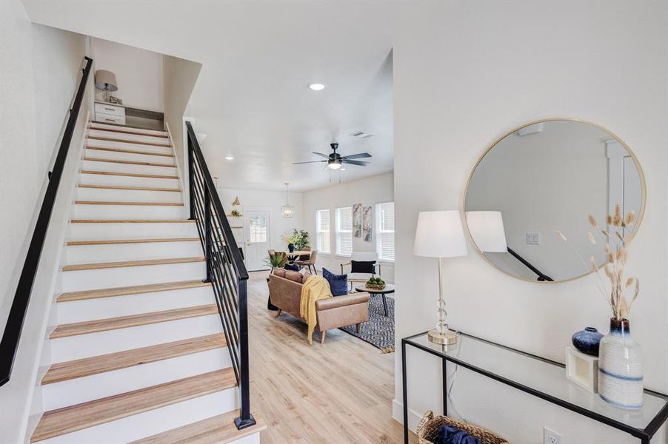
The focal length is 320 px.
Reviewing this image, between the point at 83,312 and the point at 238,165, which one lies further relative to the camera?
the point at 238,165

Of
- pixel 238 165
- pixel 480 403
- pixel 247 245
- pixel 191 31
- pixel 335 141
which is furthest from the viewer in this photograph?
pixel 247 245

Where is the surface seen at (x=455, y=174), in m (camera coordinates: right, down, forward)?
(0.73, -0.29, 1.91)

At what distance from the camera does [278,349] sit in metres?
3.75

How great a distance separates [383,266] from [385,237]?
73 centimetres

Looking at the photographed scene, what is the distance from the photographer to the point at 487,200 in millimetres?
1763

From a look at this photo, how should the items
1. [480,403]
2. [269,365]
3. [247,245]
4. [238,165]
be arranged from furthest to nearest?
[247,245] → [238,165] → [269,365] → [480,403]

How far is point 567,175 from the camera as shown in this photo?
1462 mm

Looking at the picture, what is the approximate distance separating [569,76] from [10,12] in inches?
111

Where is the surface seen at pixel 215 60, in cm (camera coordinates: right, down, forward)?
(-93, -127, 247)

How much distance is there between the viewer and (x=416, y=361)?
7.06 feet

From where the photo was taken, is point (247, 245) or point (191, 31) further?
point (247, 245)

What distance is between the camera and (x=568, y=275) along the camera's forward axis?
1439 millimetres

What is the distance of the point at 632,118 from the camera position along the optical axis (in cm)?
125

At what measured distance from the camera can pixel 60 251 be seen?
2322 millimetres

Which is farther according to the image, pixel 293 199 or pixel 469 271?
pixel 293 199

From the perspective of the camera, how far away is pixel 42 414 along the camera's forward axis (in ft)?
5.44

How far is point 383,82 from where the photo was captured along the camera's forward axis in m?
2.83

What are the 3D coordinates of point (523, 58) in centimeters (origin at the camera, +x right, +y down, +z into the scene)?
(94, -82, 157)

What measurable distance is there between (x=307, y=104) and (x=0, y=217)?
8.46ft

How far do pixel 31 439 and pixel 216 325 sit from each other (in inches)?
42.0

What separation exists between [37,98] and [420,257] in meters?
2.72

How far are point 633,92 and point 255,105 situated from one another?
119 inches
